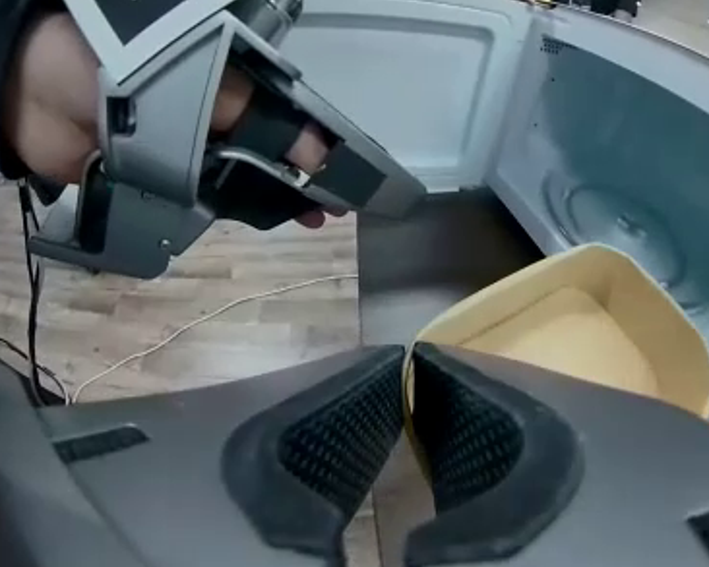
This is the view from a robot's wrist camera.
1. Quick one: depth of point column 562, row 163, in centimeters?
I'd estimate 31.5 cm.
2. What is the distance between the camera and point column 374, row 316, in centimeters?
Its depth is about 28.6 cm.
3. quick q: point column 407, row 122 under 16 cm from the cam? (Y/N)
N
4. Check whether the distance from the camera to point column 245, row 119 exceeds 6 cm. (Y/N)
Y
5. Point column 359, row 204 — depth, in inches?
The depth is 5.1 in.
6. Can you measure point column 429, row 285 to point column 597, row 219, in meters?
Close to 0.224 m.
